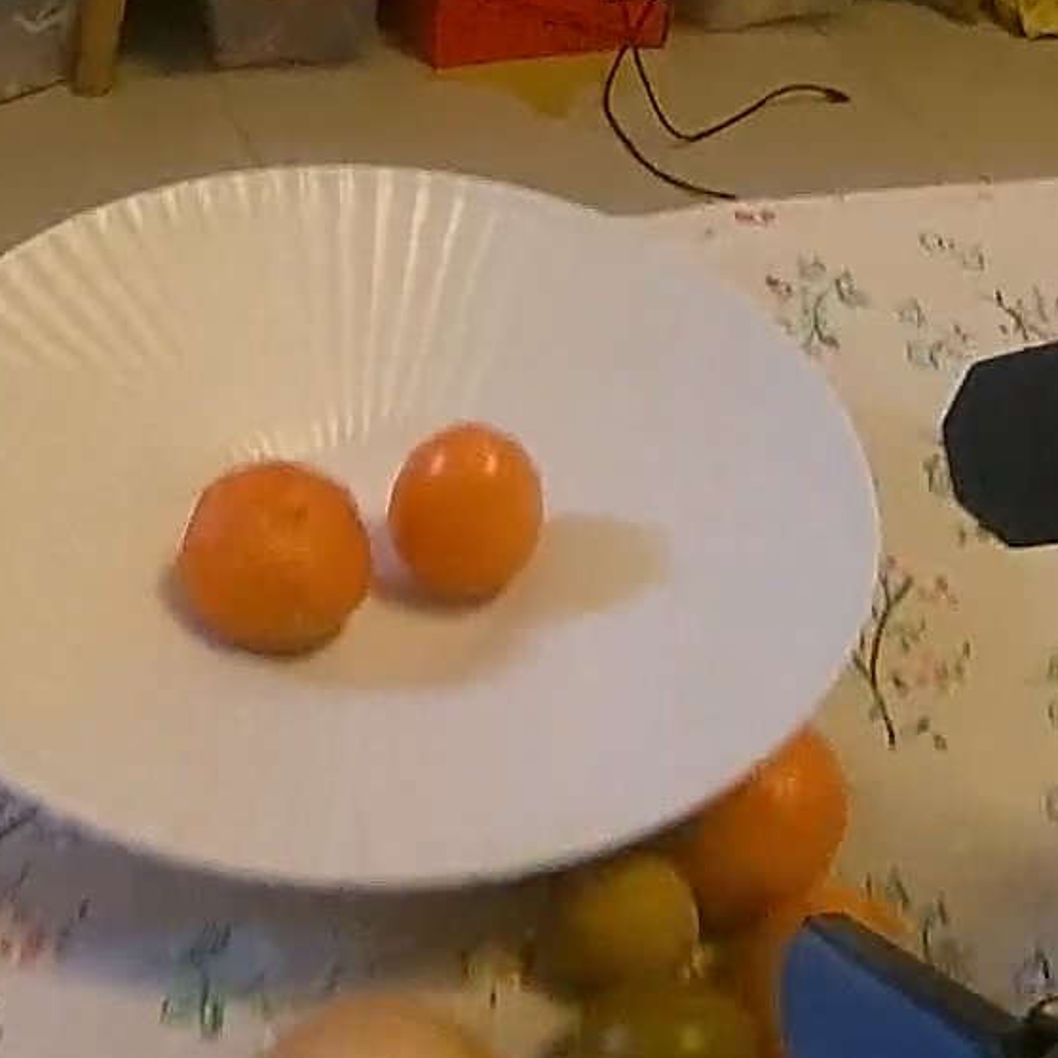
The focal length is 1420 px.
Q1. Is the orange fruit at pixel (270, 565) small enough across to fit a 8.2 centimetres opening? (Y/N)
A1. Y

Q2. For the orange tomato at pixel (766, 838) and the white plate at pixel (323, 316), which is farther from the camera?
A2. That's the white plate.

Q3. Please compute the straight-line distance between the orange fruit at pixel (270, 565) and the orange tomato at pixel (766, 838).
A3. Roughly 10.8 centimetres in a straight line.

